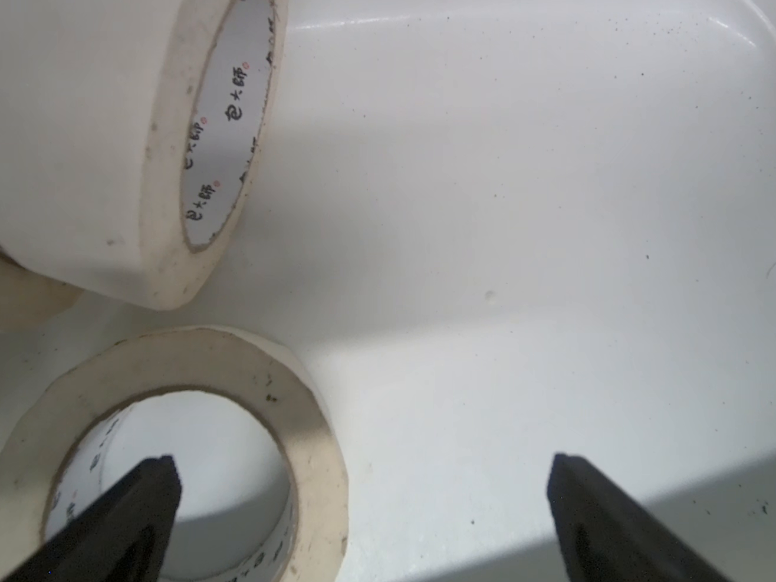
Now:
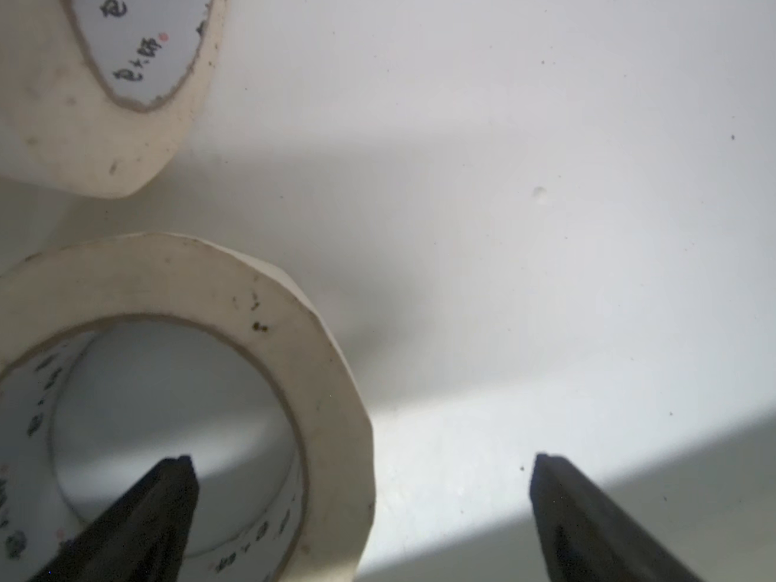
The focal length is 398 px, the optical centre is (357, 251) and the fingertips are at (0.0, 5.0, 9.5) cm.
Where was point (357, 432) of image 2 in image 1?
[337, 481]
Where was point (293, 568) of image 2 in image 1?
out of view
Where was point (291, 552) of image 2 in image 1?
[282, 572]
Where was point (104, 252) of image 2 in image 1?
[168, 340]
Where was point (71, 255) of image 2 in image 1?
[146, 341]
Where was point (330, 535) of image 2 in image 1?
[313, 561]
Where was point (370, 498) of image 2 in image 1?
[344, 534]
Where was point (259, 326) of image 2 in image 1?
[270, 398]
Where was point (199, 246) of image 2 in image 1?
[233, 338]
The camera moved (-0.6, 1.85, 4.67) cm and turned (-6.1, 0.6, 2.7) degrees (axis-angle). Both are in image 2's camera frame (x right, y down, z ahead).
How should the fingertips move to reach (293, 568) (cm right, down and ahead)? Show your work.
Same point in image 1: out of view, so can't triangulate
Estimated depth ≈ 9.2 cm
Right of the camera ≈ -1.5 cm
Down from the camera ≈ 6.9 cm
Offset = (right, down, depth) − fingertips = (-1.5, 6.9, 9.2) − (0.0, 5.0, 9.5) = (-1.5, 1.9, -0.3) cm
Would the fingertips close on that exact spot? maybe
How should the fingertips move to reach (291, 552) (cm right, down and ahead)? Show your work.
Same point in image 1: (282, 572)
Lens distortion: small, but non-square pixels can throw off triangulation
Estimated depth ≈ 9.4 cm
Right of the camera ≈ -1.6 cm
Down from the camera ≈ 6.7 cm
Offset = (right, down, depth) − fingertips = (-1.6, 6.7, 9.4) − (0.0, 5.0, 9.5) = (-1.6, 1.7, -0.1) cm
Would the fingertips close on that exact spot? maybe
